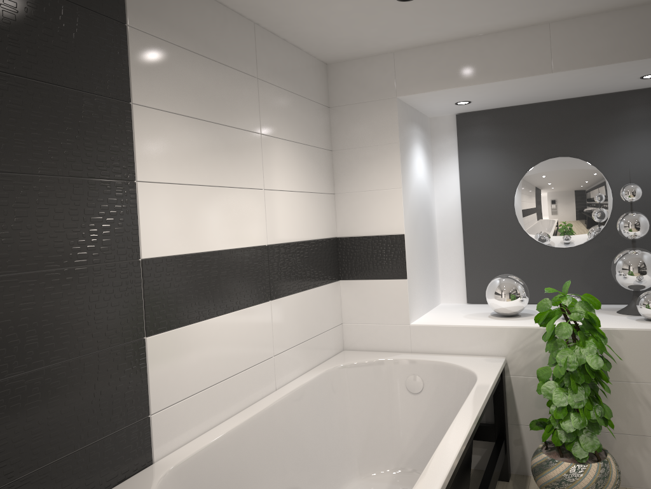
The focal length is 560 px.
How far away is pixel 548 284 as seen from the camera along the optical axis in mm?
3896

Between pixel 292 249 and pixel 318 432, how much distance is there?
3.21 ft

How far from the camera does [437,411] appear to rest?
10.5 feet

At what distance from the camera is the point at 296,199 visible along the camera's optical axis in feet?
10.3

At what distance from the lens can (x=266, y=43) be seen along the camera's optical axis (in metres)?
2.93

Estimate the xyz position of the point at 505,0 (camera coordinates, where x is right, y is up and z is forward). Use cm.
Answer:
(88, 110, 275)

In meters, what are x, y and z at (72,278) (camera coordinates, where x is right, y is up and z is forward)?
(-0.78, -0.16, 1.74)

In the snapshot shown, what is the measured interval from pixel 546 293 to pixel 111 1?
3243 mm

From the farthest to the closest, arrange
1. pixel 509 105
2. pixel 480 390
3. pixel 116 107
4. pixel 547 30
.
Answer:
1. pixel 509 105
2. pixel 547 30
3. pixel 480 390
4. pixel 116 107

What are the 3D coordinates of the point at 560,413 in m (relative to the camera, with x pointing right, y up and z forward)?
(1.15, -0.92, 2.77)

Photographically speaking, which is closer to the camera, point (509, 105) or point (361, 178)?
point (361, 178)

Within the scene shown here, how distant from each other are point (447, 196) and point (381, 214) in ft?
2.91

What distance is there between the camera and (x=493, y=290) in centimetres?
349

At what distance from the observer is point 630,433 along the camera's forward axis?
298cm

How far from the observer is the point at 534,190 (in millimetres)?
3887

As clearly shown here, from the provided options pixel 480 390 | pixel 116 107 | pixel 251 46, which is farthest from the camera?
pixel 251 46

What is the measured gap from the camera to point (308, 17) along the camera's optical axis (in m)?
2.82

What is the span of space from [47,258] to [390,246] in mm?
2209

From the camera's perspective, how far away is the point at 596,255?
148 inches

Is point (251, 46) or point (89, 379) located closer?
point (89, 379)

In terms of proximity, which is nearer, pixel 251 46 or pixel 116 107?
pixel 116 107

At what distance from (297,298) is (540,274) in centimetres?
185

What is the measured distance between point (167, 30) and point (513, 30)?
196cm
